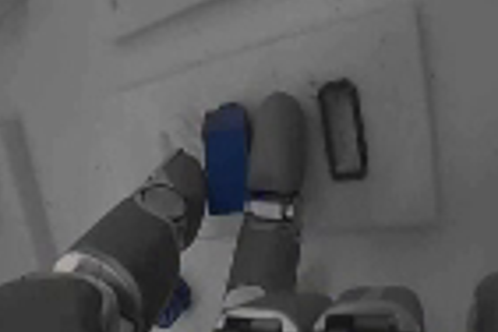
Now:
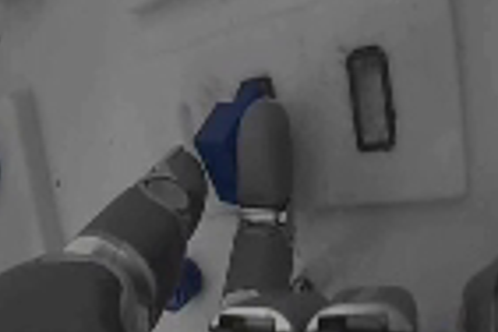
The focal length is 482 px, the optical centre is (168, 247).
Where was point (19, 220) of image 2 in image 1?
[15, 244]
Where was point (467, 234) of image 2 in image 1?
[442, 254]
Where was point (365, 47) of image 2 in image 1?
[336, 81]
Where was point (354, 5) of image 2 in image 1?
[325, 40]
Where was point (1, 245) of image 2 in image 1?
out of view
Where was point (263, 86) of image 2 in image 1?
[240, 113]
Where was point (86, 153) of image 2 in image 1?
[74, 177]
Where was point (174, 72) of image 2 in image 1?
[153, 103]
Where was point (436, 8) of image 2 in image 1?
[405, 42]
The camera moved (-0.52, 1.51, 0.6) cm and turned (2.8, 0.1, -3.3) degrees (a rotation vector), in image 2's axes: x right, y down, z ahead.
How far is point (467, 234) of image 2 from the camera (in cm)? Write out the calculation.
In image 1: (442, 254)
Lens distortion: too large to triangulate
Estimated depth ≈ 12.0 cm
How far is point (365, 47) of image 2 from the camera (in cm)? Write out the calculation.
In image 1: (336, 81)
Lens distortion: too large to triangulate
Estimated depth ≈ 11.5 cm
